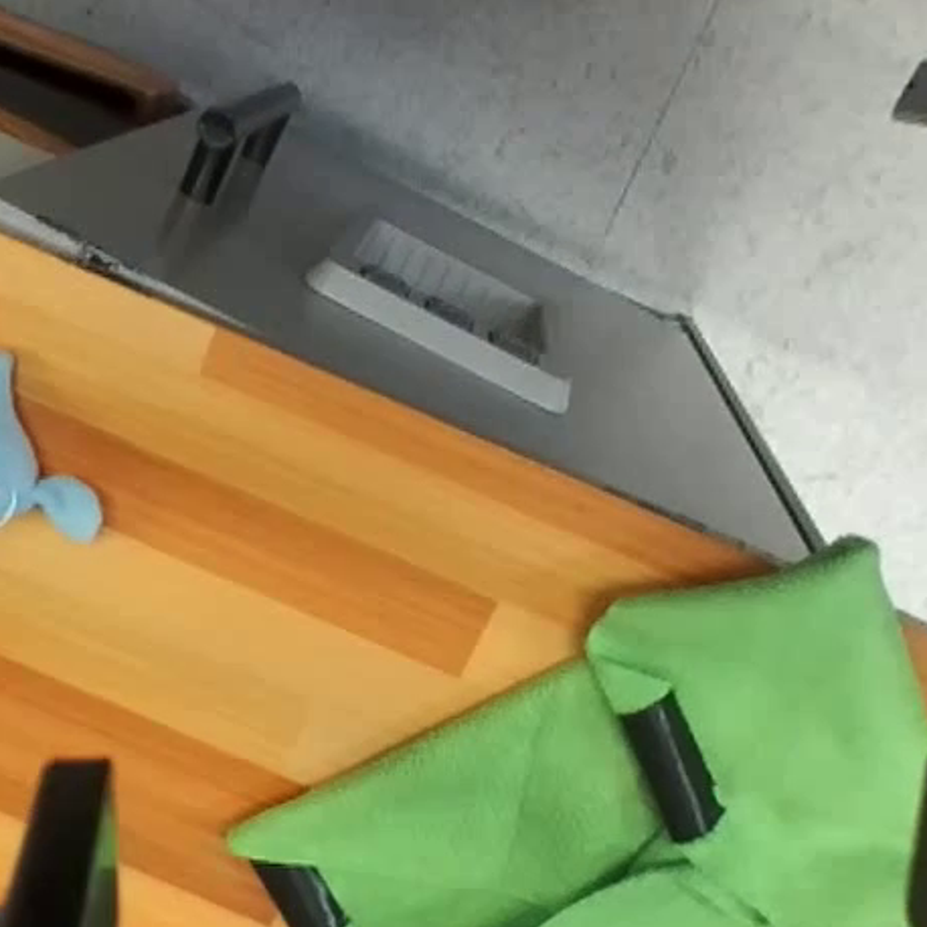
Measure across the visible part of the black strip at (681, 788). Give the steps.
True span ≈ 4.7 cm
Opposite edges: (647, 707), (701, 834)
Span in pixels = √((701 - 647)² + (834 - 707)²) = 138 px
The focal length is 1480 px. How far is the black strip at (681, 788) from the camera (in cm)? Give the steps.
Depth = focal length × true span / span in pixels = 1480 × 4.7 / 138 = 50.4 cm
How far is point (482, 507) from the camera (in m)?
0.473
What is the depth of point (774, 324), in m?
1.081
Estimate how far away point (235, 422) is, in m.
0.477
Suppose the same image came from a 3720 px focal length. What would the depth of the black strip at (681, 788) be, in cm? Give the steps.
Depth = focal length × true span / span in pixels = 3720 × 4.7 / 138 = 126.7 cm
